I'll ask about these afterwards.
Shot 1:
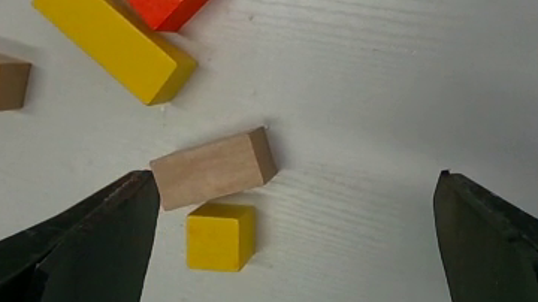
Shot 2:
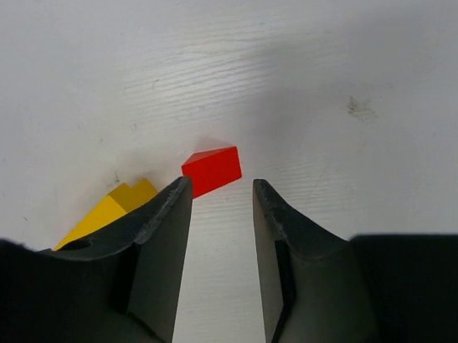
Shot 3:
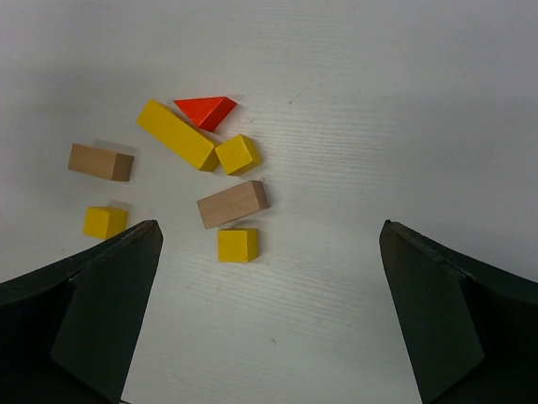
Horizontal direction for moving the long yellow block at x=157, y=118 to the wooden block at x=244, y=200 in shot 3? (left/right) right
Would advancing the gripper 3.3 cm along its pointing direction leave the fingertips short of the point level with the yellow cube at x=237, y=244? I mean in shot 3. yes
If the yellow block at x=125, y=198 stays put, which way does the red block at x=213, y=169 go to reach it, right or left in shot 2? left
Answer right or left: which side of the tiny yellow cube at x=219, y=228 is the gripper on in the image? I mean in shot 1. right
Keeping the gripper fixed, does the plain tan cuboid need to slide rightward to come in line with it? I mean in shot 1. yes
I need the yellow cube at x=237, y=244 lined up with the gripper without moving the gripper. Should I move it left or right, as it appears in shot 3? right
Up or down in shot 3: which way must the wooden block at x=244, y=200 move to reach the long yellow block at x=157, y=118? up
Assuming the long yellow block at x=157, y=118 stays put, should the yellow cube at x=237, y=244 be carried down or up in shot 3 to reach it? up
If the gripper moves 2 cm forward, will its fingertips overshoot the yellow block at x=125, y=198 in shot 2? no
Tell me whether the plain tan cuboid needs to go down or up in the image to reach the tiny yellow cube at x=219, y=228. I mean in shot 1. down
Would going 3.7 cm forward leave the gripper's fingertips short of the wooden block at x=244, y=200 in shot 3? yes
